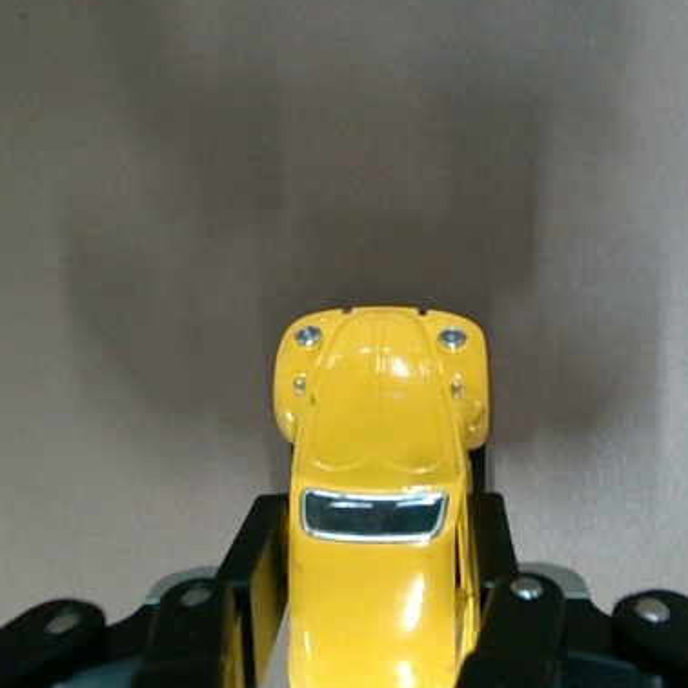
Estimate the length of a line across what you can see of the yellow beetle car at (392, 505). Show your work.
Actual size ≈ 3.4 cm
Edge pixels: (290, 505), (466, 505)
Size in pixels = 466 − 290 = 176 px
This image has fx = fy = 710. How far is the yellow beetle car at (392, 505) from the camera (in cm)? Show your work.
Distance = focal length × actual size ÷ size in pixels = 710 × 3.4 ÷ 176 = 13.7 cm
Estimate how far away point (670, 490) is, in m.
0.167
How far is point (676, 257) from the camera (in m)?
0.159
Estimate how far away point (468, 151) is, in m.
0.160
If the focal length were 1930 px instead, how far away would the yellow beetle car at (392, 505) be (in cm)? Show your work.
Distance = focal length × actual size ÷ size in pixels = 1930 × 3.4 ÷ 176 = 37.3 cm
